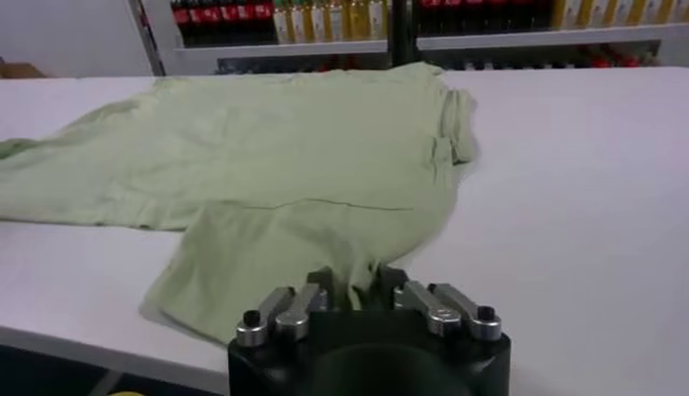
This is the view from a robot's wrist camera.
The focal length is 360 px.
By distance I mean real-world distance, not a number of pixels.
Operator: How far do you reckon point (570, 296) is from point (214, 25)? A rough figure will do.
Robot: roughly 1.5 m
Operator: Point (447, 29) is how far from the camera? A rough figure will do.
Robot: About 1.2 m from the camera.
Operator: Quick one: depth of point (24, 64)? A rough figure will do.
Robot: Somewhere near 2.4 m.
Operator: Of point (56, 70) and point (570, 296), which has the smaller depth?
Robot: I'd say point (570, 296).
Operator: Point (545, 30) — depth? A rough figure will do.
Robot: I'd say 1.2 m.
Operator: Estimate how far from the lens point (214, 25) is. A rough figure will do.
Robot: Estimated at 1.4 m.
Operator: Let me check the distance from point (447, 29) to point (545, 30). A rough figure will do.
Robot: Somewhere around 0.3 m.
